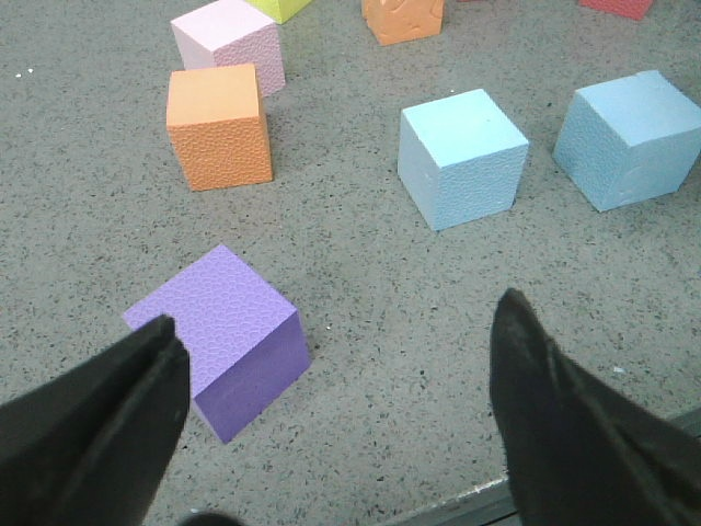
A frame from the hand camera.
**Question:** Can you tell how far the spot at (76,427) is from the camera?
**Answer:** 7.2cm

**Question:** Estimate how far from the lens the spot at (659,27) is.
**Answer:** 49.8cm

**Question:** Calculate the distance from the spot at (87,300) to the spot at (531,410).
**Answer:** 30.8cm

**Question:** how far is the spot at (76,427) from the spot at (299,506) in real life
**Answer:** 20.8cm

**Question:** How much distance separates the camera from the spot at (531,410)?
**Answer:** 9.3cm

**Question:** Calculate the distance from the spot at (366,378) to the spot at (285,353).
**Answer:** 5.2cm

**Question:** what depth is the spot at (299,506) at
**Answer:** 25.4cm

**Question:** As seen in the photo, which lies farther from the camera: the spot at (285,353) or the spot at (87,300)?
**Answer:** The spot at (87,300)

